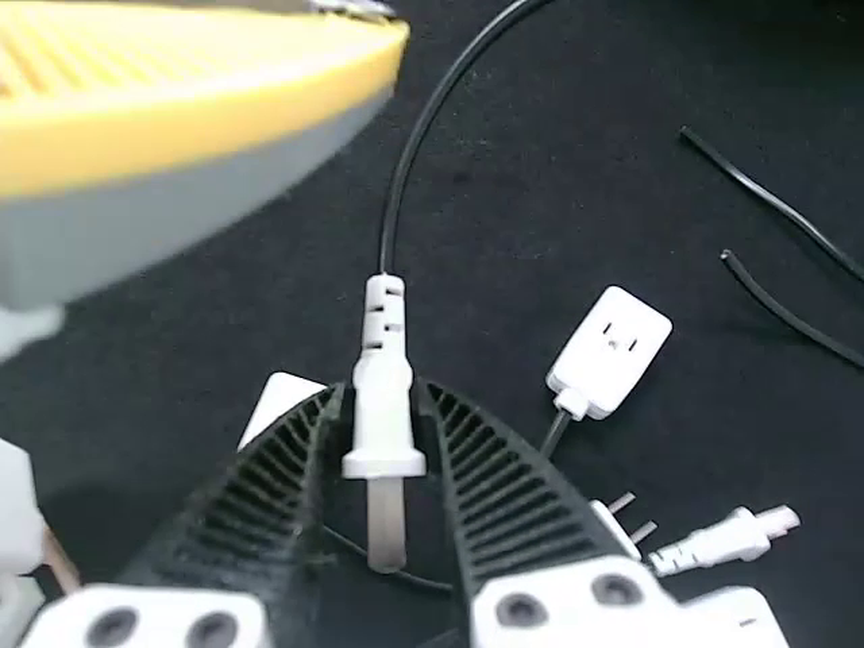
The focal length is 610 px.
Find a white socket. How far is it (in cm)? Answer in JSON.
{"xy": [610, 348], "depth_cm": 24.3}
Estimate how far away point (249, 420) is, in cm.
23.9
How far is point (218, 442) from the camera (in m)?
0.235
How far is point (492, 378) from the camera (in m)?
0.254
